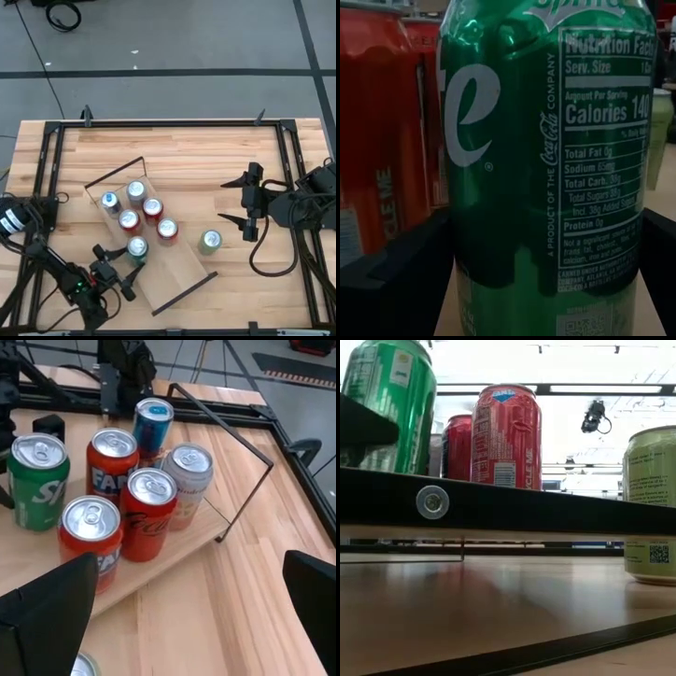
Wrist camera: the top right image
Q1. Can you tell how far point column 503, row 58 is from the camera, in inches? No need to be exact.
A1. 3 in

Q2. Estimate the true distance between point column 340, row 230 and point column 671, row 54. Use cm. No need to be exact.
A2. 287 cm

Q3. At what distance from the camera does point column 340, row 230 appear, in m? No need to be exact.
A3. 0.12 m

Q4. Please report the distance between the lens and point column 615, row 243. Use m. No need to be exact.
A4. 0.08 m

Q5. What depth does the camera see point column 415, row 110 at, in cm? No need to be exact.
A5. 13 cm

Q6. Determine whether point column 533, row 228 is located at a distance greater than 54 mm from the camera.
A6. Yes

